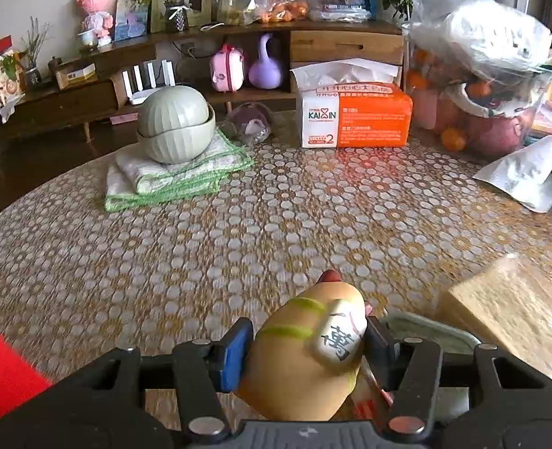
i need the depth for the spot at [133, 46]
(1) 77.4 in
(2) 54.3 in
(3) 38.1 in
(2) 54.3 in
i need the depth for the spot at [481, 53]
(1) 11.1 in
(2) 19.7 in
(1) 11.1 in
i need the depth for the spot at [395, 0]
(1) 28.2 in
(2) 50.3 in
(2) 50.3 in
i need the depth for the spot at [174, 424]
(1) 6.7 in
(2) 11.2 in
(1) 6.7 in
